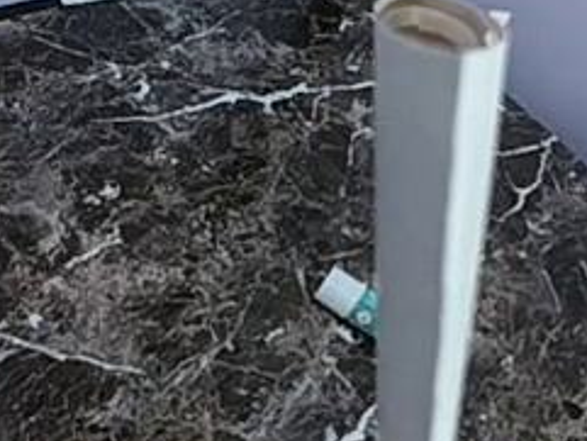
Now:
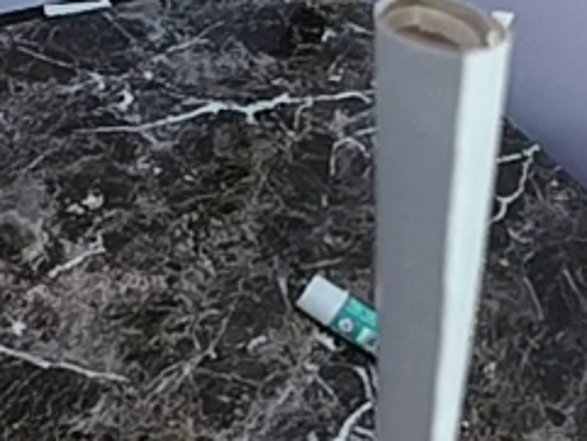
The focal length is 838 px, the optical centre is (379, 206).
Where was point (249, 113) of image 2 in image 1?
[267, 103]
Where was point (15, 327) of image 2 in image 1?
[32, 319]
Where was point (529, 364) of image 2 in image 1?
[547, 357]
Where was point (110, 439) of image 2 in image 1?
[127, 432]
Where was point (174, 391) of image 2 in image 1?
[191, 383]
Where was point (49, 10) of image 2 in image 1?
out of view
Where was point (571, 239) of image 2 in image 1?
out of view
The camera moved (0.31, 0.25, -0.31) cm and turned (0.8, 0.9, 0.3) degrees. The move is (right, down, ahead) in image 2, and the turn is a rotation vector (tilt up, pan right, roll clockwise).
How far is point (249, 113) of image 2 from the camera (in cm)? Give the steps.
Match in image 1: (267, 103)
Lens distortion: small
Corrected for the turn = (267, 103) rotated by (-0.8, -0.9, -0.3) degrees = (253, 115)
Shift in x = 253 − 249 = 4 px, too small to triangulate
Estimated depth ≈ 62.4 cm
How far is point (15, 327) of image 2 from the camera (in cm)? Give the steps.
Match in image 1: (32, 319)
Lens distortion: too large to triangulate
Estimated depth ≈ 39.8 cm
